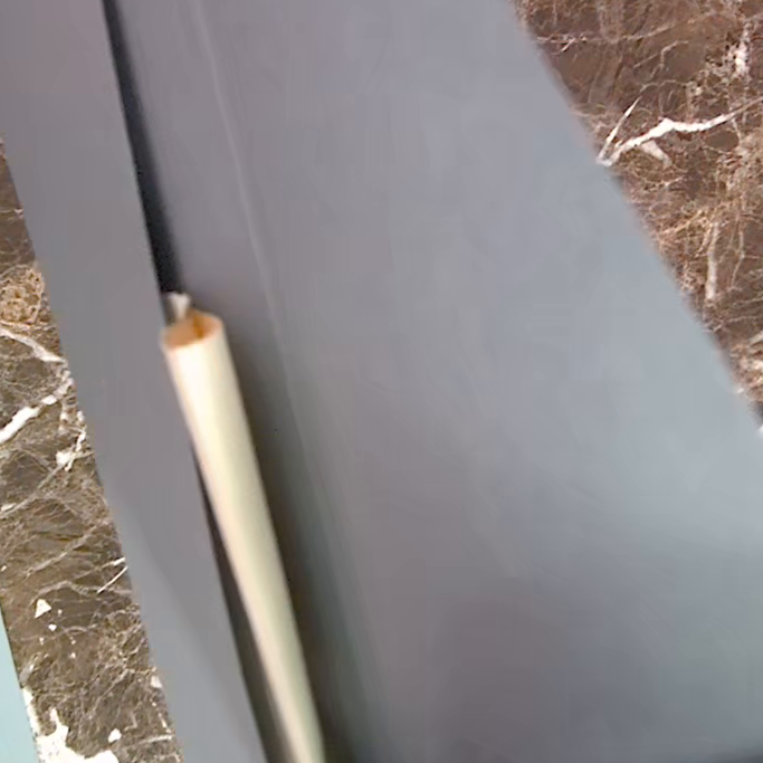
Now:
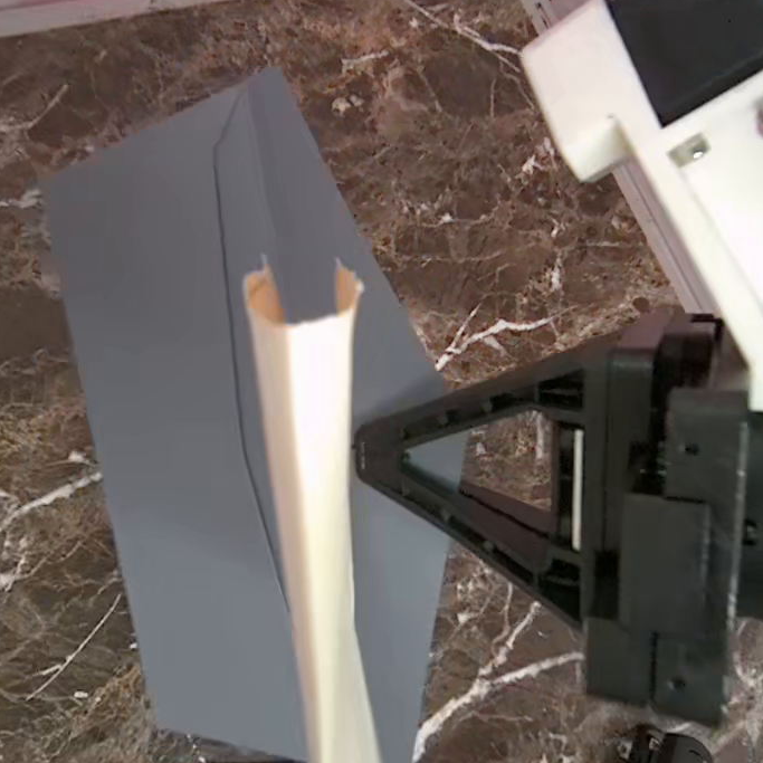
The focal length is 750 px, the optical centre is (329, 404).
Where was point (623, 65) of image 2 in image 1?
moved
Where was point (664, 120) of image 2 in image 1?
moved
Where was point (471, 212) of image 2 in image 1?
out of view
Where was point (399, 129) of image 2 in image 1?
out of view
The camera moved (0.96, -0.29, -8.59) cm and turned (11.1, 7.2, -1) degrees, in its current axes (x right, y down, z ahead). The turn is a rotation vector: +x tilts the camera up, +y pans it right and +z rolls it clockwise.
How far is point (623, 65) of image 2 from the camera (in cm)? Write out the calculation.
In image 1: it moved, so can't triangulate
Estimated depth ≈ 14.7 cm
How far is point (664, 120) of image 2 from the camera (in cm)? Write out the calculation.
In image 1: it moved, so can't triangulate
Estimated depth ≈ 14.7 cm
